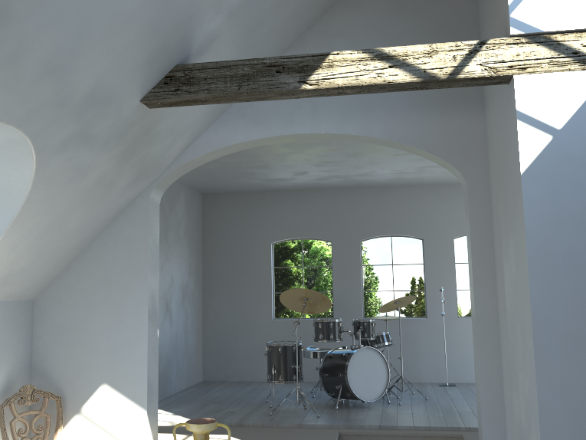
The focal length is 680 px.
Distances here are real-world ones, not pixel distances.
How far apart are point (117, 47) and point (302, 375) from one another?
5483 millimetres

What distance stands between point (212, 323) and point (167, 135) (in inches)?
237

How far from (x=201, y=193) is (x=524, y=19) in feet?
24.3

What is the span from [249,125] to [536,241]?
2.57 m

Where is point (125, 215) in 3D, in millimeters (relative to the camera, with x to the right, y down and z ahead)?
(-1412, -35, 5671)

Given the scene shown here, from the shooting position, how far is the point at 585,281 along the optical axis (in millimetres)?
3883

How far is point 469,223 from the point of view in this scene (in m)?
5.25

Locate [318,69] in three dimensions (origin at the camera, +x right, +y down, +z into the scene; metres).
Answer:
(0.16, -0.95, 4.26)

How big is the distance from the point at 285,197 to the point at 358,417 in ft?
13.9

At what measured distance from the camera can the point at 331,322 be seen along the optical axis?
8132mm

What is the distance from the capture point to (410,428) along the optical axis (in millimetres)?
6887

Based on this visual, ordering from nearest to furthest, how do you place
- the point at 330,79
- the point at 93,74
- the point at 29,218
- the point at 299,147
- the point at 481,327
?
1. the point at 93,74
2. the point at 330,79
3. the point at 29,218
4. the point at 481,327
5. the point at 299,147

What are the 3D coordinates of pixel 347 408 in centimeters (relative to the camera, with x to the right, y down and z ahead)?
(62, 217, 794)

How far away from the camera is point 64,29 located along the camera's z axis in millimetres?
3294

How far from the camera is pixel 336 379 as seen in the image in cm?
808

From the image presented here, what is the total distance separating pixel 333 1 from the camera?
554 cm

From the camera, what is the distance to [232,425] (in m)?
7.15

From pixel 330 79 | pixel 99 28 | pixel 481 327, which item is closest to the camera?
pixel 99 28

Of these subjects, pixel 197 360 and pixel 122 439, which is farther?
pixel 197 360

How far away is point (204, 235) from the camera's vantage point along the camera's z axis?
10.9 metres

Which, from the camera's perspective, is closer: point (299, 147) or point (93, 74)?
point (93, 74)

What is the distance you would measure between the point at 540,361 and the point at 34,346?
3.98 meters

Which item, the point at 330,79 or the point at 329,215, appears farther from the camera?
the point at 329,215
